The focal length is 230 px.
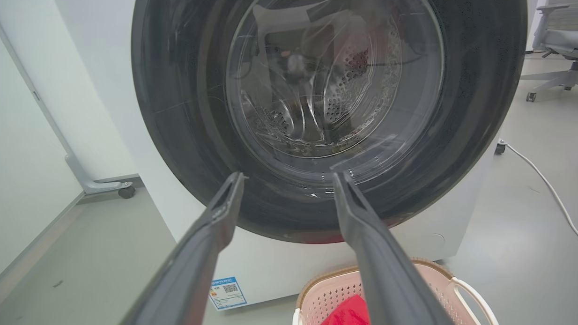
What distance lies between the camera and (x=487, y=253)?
1.939 feet

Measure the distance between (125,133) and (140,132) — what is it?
0.02 m

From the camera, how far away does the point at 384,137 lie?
0.40m

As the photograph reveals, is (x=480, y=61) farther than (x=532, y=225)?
No

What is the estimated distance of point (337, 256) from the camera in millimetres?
502

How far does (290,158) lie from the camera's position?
39.8cm

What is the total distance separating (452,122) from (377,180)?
0.14 m

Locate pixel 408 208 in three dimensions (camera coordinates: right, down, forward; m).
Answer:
(0.207, 0.079, 0.393)

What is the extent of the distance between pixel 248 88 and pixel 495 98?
0.36 metres

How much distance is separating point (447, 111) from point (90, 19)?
1.579 feet

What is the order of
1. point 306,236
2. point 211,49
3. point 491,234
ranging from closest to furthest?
point 211,49 → point 306,236 → point 491,234

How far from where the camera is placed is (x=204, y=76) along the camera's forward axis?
280 mm

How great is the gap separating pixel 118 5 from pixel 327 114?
0.31m

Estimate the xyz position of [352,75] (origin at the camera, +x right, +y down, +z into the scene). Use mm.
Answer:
(99, -136, 362)

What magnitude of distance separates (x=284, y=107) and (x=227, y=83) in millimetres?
101

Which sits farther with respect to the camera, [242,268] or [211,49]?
[242,268]

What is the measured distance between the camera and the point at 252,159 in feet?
1.20

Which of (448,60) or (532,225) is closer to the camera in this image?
(448,60)

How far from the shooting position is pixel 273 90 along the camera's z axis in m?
0.35

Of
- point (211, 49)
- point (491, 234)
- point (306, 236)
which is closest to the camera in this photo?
point (211, 49)

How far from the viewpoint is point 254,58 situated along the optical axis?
0.31 meters

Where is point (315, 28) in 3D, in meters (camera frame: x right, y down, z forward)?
(0.036, -0.181, 0.313)

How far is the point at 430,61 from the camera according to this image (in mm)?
332
